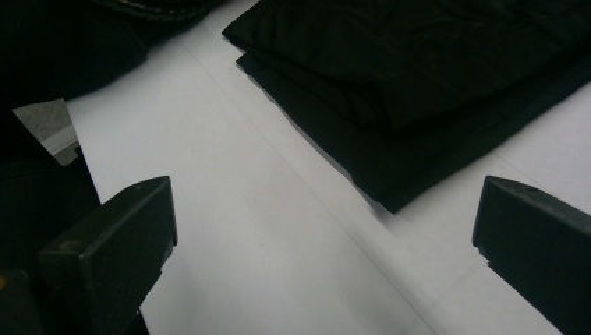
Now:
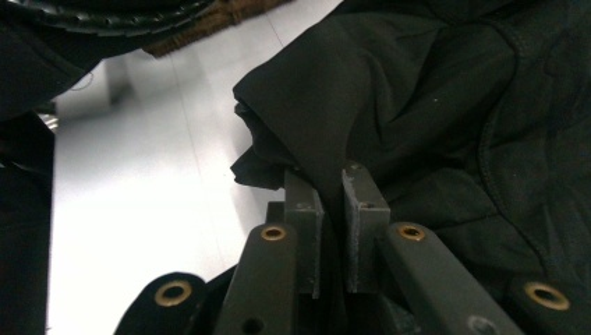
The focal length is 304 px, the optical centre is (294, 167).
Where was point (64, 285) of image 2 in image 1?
[110, 179]
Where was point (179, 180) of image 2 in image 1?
[192, 84]
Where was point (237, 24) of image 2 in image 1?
out of view
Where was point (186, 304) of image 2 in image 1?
on the gripper
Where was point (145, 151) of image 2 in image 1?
[154, 74]
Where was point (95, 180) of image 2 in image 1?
[113, 105]
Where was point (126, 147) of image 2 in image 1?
[134, 76]
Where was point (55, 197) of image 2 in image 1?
[76, 127]
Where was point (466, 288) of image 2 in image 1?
on the gripper
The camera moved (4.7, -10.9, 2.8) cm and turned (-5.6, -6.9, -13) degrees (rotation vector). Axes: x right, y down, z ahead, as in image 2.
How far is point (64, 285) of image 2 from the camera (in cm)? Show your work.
Same point in image 1: (110, 179)
Lens distortion: small
Without the rotation = (110, 179) rotated by (5.6, 6.9, 13) degrees = (161, 114)
Shift in y = 114 − 285 = -171 px
Pixels from centre = 114 − 167 = -53 px
Depth = (focal length × move down − pixels from centre × move ahead) / shift = (304 × (-10.9) − (-53) × 2.8) / (-171) = (-3313.6 − (-148.4)) / (-171) = -3165.2 / (-171) = 18.5 cm
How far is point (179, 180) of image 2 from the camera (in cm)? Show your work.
Same point in image 1: (192, 84)
Lens distortion: small
Without the rotation = (192, 84) rotated by (5.6, 6.9, 13) degrees = (253, 37)
Shift in y = 37 − 180 = -143 px
Pixels from centre = 37 − 167 = -130 px
Depth = (focal length × move down − pixels from centre × move ahead) / shift = (304 × (-10.9) − (-130) × 2.8) / (-143) = (-3313.6 − (-364)) / (-143) = -2949.6 / (-143) = 20.6 cm
